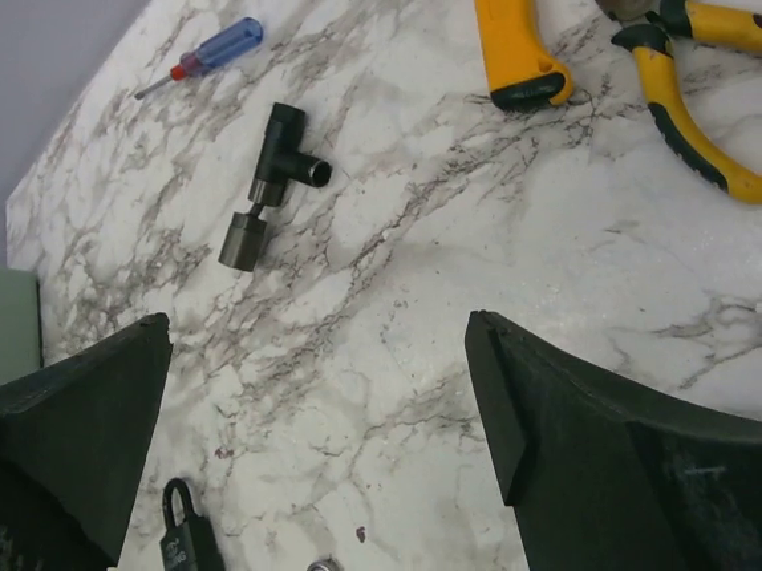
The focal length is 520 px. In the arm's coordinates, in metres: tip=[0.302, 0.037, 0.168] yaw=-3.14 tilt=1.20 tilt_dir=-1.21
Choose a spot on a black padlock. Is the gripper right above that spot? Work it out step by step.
Black padlock: at (187, 545)
Where the gripper would land: (538, 336)
Offset right in the image ≈ -0.277 m
Offset up in the image ≈ -0.150 m
Image right, in the arm's axes = (cos(yaw), sin(yaw)) = (cos(-3.14), sin(-3.14)) = (-1.000, -0.002)
Image up, in the arm's axes = (-sin(yaw), cos(yaw)) = (0.002, -1.000)
Move = offset right × image right + offset up × image up = -0.277 × (-1.000, -0.002) + (-0.150) × (0.002, -1.000) = (0.277, 0.151) m
Target = tip + move = (0.302, 0.037) + (0.277, 0.151) = (0.579, 0.188) m
Length of the move = √(0.277² + 0.151²) = 0.315 m
Lined up (within 0.02 m)? 0.315 ≥ 0.02, so no
